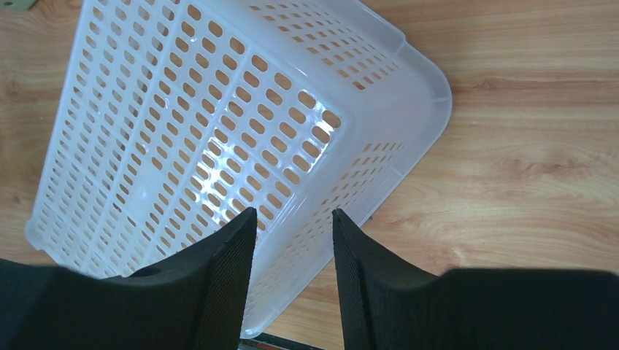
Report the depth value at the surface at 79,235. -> 10 inches
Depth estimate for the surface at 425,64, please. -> 9 inches
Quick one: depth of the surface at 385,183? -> 10 inches
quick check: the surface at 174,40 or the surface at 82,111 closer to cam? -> the surface at 174,40
